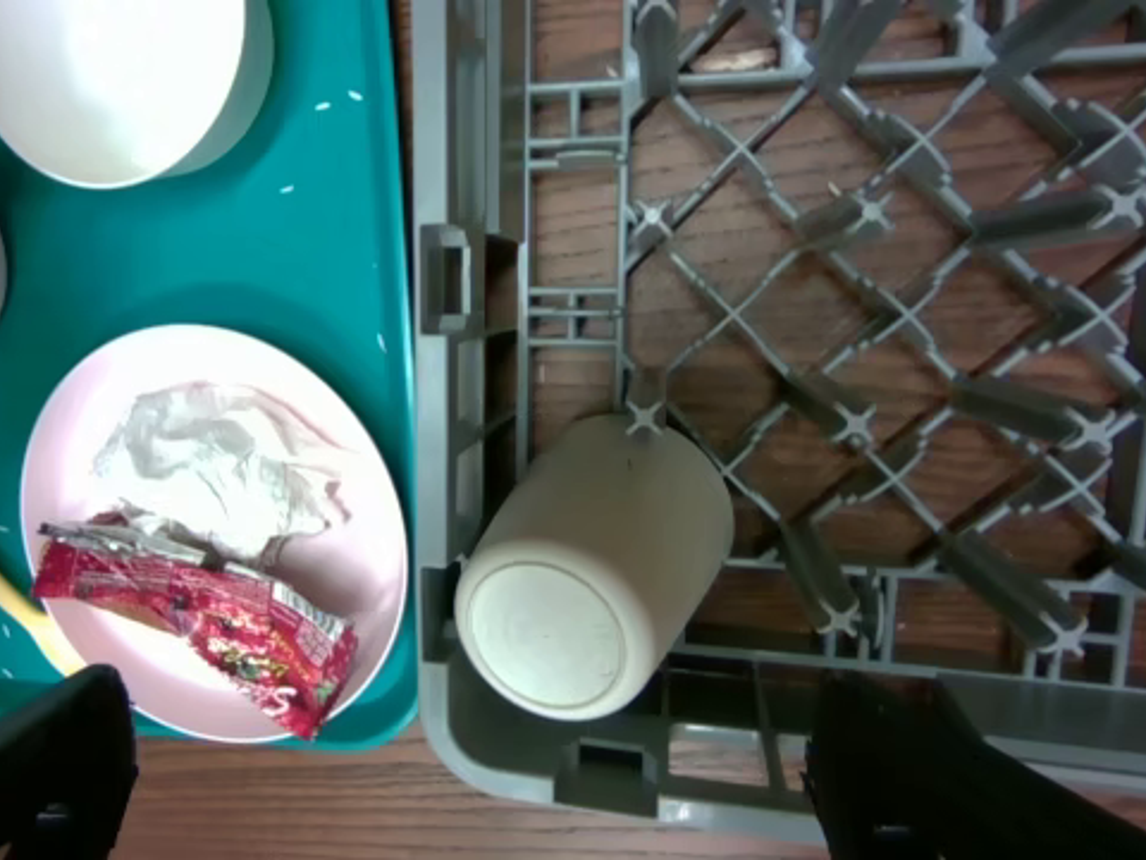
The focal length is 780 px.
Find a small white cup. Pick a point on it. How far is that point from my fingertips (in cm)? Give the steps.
Where the fingertips would meet: at (466, 711), depth ≈ 9.5 cm
Small white cup: at (605, 545), depth ≈ 20.3 cm
Ahead = object depth - fingertip depth = 20.3 - 9.5 = 10.8 cm
Right of the fingertips ≈ 3.6 cm
Down from the fingertips ≈ -0.4 cm
Total distance = √(ahead² + right² + down²) = √(10.8² + 3.6² + (-0.4)²) = 11.4 cm
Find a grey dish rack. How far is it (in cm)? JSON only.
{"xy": [1104, 732], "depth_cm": 23.5}
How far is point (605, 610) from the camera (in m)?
0.197
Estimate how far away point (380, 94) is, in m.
0.293
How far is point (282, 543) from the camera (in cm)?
33.7
